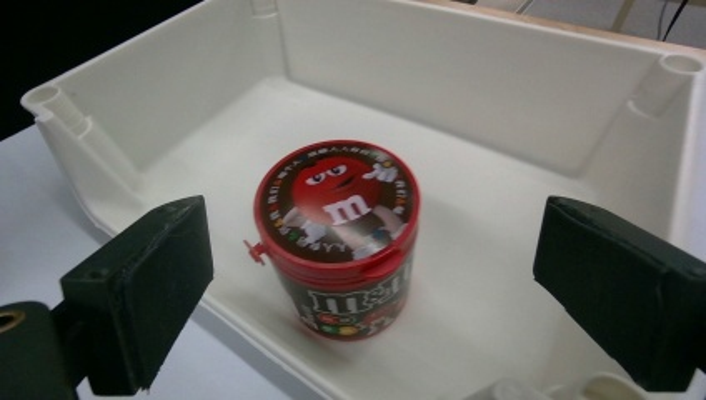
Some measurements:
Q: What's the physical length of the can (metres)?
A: At full length, the can measures close to 0.09 m.
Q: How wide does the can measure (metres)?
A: The real-world width of the can is close to 0.06 m.
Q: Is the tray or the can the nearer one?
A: Looking at the tray and the can, the camera sits closer to the can.
